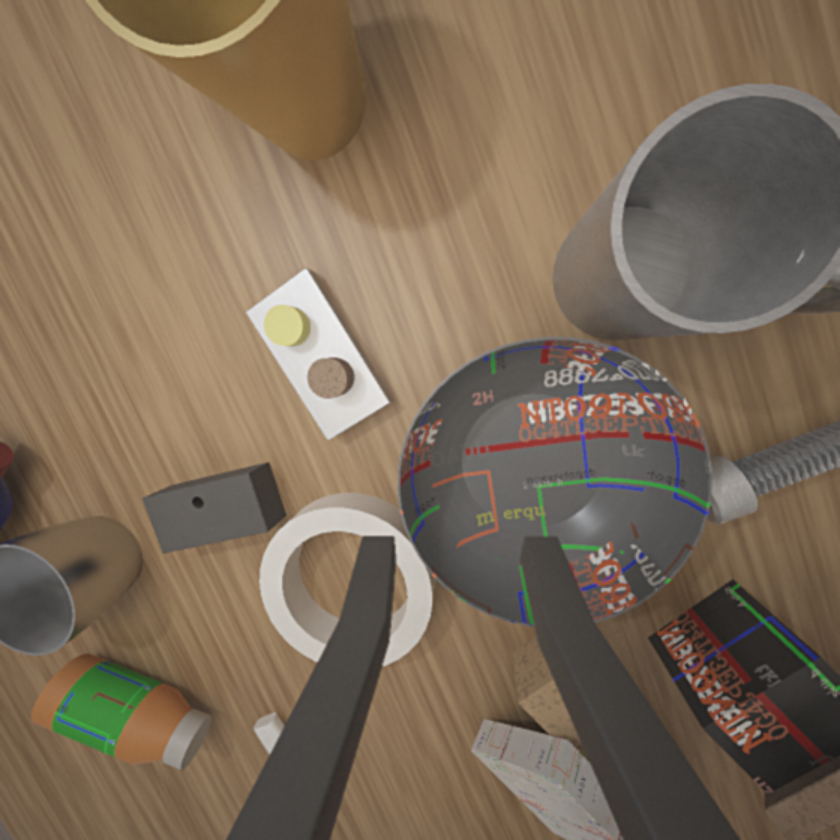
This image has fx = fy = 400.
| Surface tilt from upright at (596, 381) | 44 degrees |
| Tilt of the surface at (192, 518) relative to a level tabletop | 0 degrees |
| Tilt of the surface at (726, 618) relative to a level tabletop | 90 degrees |
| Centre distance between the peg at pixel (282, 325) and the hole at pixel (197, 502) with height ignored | 117 mm |
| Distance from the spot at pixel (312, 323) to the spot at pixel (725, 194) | 192 mm |
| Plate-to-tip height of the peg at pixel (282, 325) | 11 mm |
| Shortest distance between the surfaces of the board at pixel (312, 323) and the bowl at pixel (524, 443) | 26 mm |
